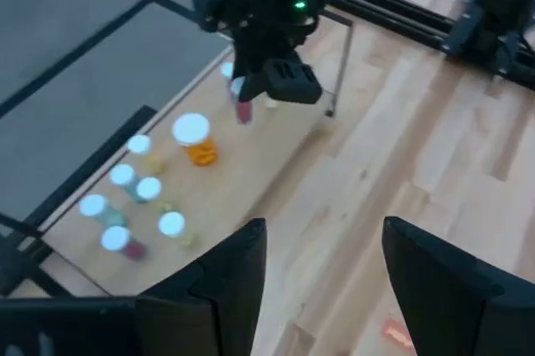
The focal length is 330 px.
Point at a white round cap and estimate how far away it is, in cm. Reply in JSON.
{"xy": [114, 241], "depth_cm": 34.8}
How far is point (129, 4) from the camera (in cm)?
193.9
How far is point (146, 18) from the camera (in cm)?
188.5
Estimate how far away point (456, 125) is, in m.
0.56
